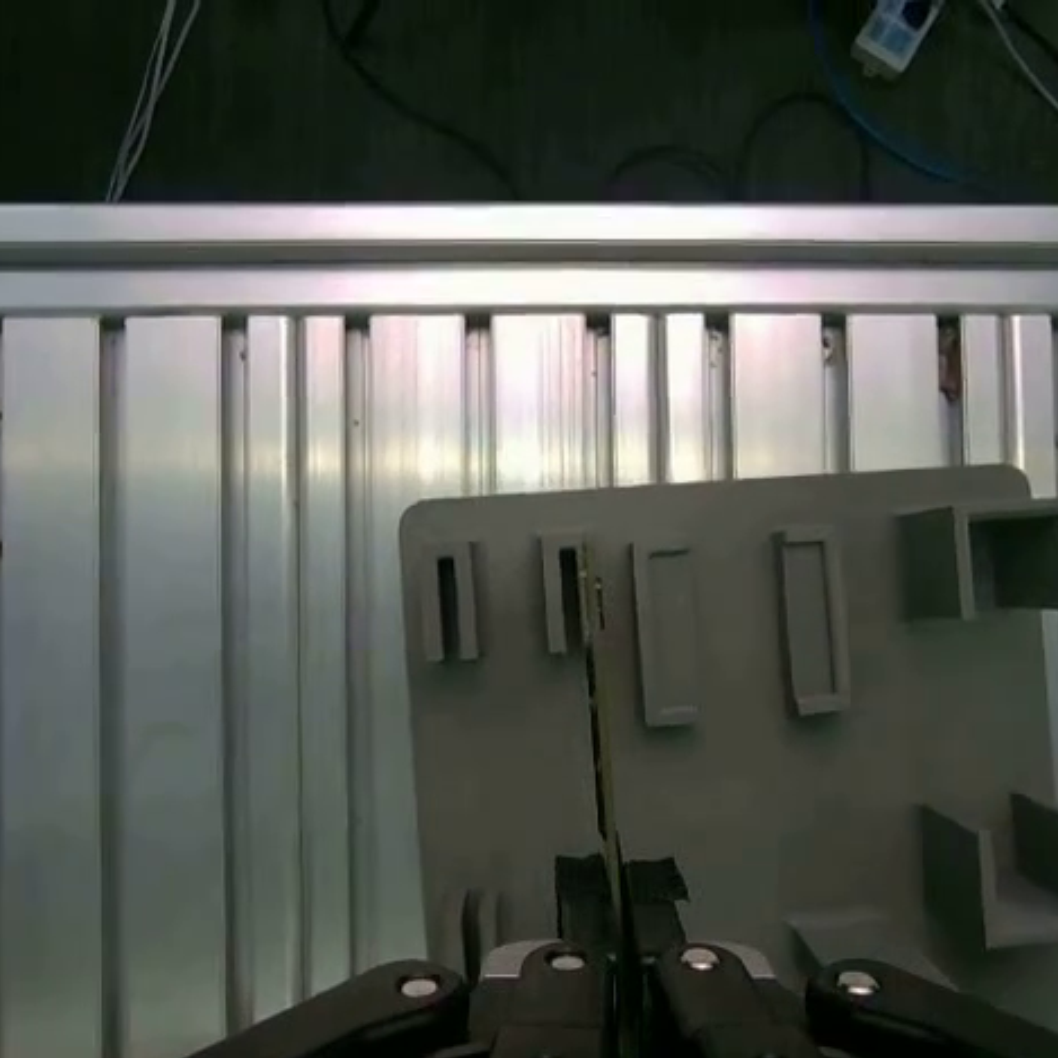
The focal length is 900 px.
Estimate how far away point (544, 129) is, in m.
1.133
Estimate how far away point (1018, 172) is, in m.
1.158
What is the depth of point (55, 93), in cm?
112.9
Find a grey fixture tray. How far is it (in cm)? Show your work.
Location: (824, 686)
Opposite edges: (418, 782), (1050, 744)
Size in pixels = √((1050 - 418)² + (782 - 744)²) = 633 px
Actual size ≈ 20.6 cm
Depth = focal length × actual size / size in pixels = 900 × 20.6 / 633 = 29.3 cm
